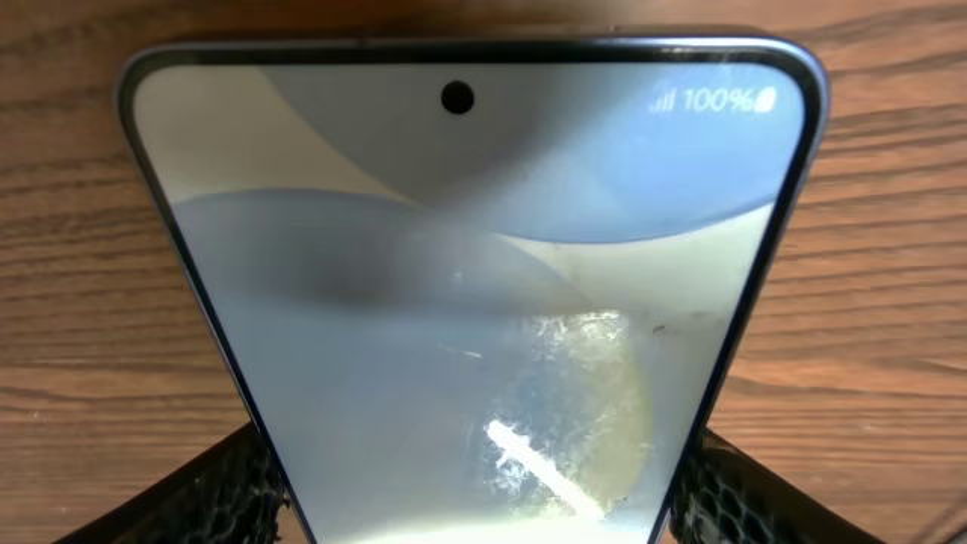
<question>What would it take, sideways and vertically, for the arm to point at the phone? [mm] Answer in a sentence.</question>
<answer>You point straight at the phone after moving 0 mm to the left and 53 mm up.</answer>
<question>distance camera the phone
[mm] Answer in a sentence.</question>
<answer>In camera coordinates, the phone has a depth of 57 mm.</answer>
